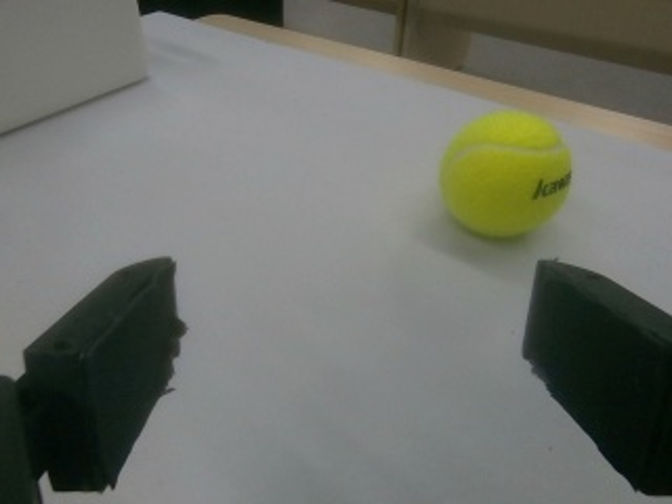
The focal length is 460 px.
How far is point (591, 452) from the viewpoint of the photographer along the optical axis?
18.3cm

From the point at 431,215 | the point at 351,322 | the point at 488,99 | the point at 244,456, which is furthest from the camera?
the point at 488,99

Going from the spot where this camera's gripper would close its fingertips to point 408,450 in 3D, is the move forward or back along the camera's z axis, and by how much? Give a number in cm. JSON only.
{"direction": "forward", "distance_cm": 6.7}

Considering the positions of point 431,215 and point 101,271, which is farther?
point 431,215

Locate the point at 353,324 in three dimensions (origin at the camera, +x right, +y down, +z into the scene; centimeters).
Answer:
(0.8, 3.5, 22.4)

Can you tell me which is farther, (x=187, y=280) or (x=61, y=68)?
(x=61, y=68)

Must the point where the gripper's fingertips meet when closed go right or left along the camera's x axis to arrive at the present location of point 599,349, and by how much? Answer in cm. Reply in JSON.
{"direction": "right", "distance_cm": 4.3}

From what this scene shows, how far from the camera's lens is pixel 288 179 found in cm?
31.0

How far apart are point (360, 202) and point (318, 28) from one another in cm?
264.3

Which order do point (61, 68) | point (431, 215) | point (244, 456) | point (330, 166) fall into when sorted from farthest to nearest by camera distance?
point (61, 68) → point (330, 166) → point (431, 215) → point (244, 456)

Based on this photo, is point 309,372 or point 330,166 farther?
point 330,166

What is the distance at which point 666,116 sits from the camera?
6.417 feet

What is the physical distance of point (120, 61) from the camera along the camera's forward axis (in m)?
0.393

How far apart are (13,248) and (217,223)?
0.118 m

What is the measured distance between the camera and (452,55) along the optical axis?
6.847 feet

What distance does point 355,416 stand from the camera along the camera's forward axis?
18.9cm

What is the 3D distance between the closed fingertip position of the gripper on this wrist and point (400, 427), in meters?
0.101

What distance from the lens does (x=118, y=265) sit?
9.73 inches

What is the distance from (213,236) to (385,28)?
99.66 inches

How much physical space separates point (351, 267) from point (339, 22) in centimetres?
268.1

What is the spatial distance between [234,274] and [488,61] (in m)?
2.379

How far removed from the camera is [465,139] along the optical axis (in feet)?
0.790

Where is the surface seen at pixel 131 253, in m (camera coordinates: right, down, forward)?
(-0.117, 0.001, 0.254)

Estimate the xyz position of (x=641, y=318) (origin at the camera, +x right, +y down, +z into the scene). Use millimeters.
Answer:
(49, 11, 76)

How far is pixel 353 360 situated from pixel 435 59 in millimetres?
2005

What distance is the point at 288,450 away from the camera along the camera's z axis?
0.584ft

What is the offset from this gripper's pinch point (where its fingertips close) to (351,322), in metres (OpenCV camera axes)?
(0.005, 0.028, 0.112)
